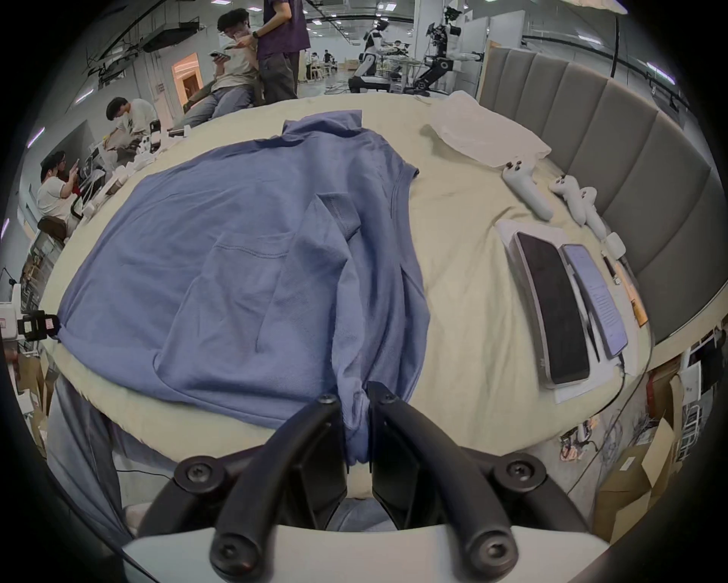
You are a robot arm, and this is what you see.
1. Check whether the distance from the camera to the surface at [454, 326] exceeds 230 mm.
[A] Yes
[B] No
[B]
2. Check whether the distance from the camera to the surface at [282, 109] exceeds 300 mm.
[A] No
[B] Yes
[B]
3. Check whether the distance from the camera to the surface at [254, 265] exceeds 380 mm.
[A] Yes
[B] No
[B]
4. Check whether the distance from the camera to the surface at [214, 279] exceeds 400 mm.
[A] No
[B] Yes
[A]
5. Check whether the distance from the camera to the surface at [329, 284] exceeds 98 mm.
[A] Yes
[B] No
[A]
6. Check whether the distance from the camera to the surface at [264, 344] exceeds 70 mm.
[A] Yes
[B] No
[A]
7. Camera distance of the surface at [175, 280]?
[A] 98 mm
[B] 174 mm
[B]
8. How much is the distance from the surface at [214, 279] to the surface at [264, 344]?
[A] 39 mm
[B] 78 mm
[B]
